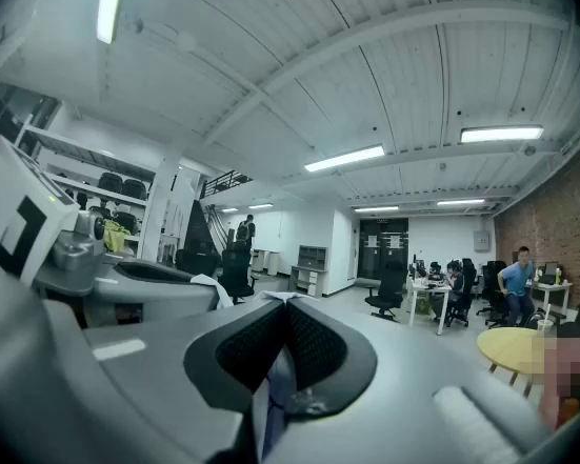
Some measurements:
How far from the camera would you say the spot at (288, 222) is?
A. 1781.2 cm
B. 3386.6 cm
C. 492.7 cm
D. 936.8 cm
C.
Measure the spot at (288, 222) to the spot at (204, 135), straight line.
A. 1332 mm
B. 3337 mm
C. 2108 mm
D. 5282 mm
B.
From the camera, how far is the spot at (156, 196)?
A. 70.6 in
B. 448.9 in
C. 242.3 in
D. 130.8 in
A.
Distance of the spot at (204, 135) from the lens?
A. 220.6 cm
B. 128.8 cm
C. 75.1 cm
A.
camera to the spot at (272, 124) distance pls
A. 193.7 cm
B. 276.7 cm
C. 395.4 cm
A.
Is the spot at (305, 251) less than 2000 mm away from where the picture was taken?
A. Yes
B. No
B.
